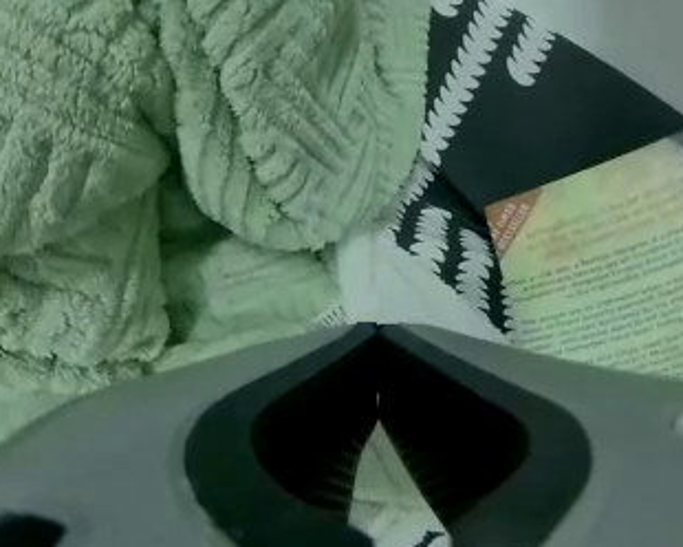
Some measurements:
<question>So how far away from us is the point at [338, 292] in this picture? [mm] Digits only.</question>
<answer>303</answer>
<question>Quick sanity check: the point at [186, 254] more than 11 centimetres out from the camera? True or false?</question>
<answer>true</answer>
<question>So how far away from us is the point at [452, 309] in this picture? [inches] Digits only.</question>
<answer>14.2</answer>
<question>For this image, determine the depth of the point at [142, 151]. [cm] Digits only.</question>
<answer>14.2</answer>
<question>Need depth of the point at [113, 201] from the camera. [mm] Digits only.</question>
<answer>140</answer>
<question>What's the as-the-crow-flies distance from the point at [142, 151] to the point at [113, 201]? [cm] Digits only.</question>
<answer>2.7</answer>
